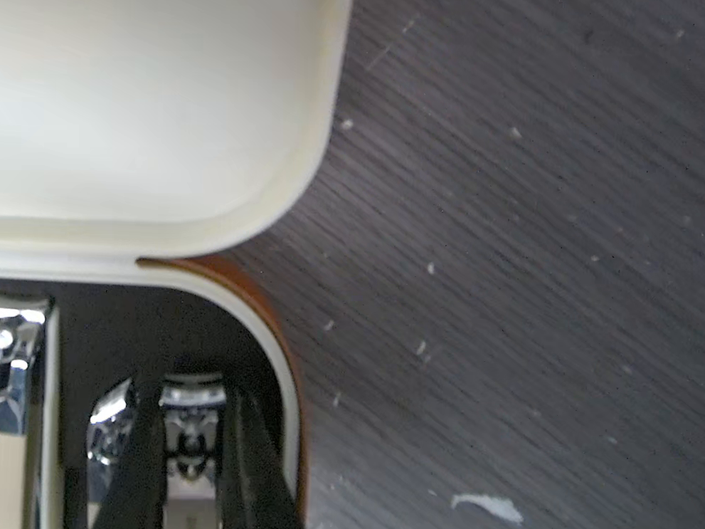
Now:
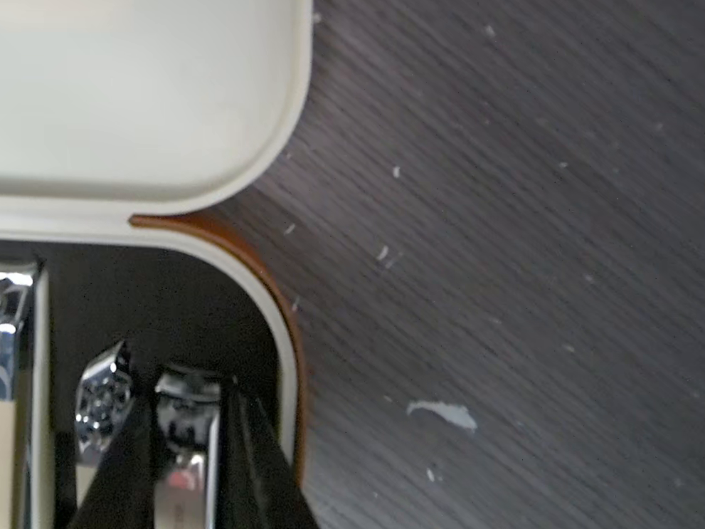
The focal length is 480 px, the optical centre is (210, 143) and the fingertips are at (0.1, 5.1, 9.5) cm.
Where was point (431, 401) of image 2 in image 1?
[475, 494]
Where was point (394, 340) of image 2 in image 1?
[435, 433]
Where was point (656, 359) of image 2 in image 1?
[700, 449]
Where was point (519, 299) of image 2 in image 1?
[558, 391]
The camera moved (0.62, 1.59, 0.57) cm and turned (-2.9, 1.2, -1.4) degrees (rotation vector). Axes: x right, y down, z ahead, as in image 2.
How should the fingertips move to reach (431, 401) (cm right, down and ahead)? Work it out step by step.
Same point in image 1: (475, 494)
Lens distortion: small
Without the rotation = (475, 494) rotated by (2.9, -1.2, 1.4) degrees = (445, 460)
Parallax in y = 460 − 401 = 59 px
Pixels from centre = 460 − 143 = 317 px
Depth = (focal length × move down − pixels from centre × move ahead) ÷ parallax = (480 × 1.59 − 317 × 0.57) ÷ 59 = (763.2 − 180.69) ÷ 59 = 582.51 ÷ 59 = 9.9 cm
Right of the camera ≈ 4.6 cm
Down from the camera ≈ 4.9 cm
Offset = (right, down, depth) − fingertips = (4.6, 4.9, 9.9) − (0.1, 5.1, 9.5) = (4.5, -0.2, 0.4) cm
Would the fingertips close on that exact spot? maybe
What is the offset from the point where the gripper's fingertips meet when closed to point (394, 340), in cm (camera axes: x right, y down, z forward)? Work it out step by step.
Same point in image 1: (435, 433)
Lens distortion: small, but non-square pixels can throw off triangulation
Depth ≈ 10.6 cm
Right of the camera ≈ 4.1 cm
Down from the camera ≈ 4.1 cm
Offset = (right, down, depth) − fingertips = (4.1, 4.1, 10.6) − (0.1, 5.1, 9.5) = (4.0, -1.0, 1.1) cm
Would the fingertips close on that exact spot? maybe
